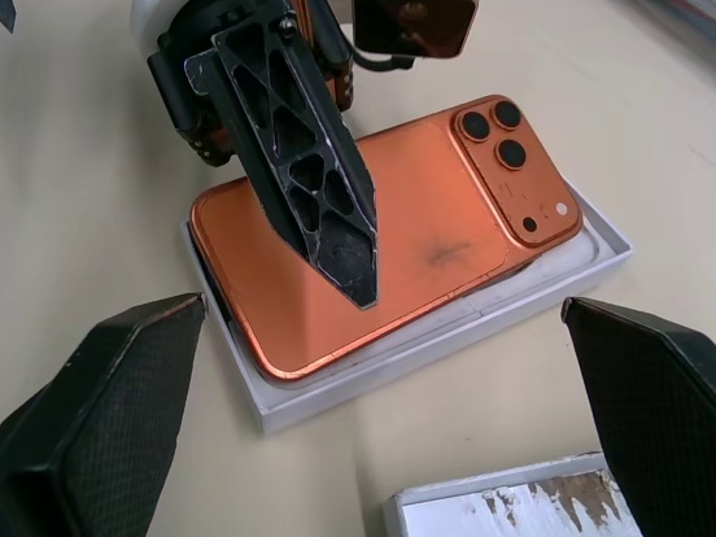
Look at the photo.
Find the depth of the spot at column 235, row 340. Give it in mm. 195 millimetres from the camera.
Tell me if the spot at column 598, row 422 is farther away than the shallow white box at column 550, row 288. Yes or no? no
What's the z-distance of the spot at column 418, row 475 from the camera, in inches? About 7 inches.
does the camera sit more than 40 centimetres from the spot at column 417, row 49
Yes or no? no
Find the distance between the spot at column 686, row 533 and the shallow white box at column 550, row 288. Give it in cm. About 17 centimetres, straight-line.
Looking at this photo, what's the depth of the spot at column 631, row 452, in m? Maybe 0.08 metres.
